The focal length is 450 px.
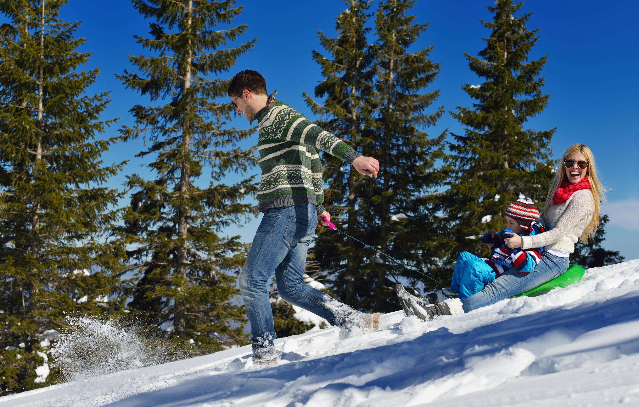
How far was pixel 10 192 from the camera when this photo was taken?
35.6 ft

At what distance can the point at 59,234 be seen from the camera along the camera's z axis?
35.8 feet

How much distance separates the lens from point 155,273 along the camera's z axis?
12914mm

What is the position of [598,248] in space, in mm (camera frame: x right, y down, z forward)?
(10333, 1673, 16516)

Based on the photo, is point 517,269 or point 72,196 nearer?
point 517,269

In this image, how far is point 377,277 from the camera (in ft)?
55.1

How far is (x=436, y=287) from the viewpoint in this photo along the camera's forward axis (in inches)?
560

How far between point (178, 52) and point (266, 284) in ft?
42.2

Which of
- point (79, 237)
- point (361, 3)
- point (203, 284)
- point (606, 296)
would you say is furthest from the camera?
point (361, 3)

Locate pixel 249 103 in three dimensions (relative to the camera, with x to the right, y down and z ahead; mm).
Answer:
(-453, -648, 2896)

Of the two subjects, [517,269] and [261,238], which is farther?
[517,269]

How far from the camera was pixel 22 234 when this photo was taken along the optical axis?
419 inches

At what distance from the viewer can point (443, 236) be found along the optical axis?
14.4 meters

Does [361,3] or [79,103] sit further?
[361,3]

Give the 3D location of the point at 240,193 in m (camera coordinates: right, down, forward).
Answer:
(-2.43, -0.30, 13.74)

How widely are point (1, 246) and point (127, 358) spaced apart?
16.3ft

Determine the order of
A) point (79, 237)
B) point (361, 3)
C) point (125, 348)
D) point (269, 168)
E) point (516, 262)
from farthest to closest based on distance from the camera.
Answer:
1. point (361, 3)
2. point (79, 237)
3. point (125, 348)
4. point (516, 262)
5. point (269, 168)

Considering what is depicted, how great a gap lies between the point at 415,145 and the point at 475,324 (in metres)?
15.3

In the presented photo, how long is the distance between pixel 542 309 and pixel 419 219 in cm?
1399

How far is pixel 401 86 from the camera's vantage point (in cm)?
1759

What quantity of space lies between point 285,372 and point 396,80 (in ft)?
54.9

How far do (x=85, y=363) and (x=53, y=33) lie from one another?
8284 millimetres

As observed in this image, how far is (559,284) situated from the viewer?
369cm
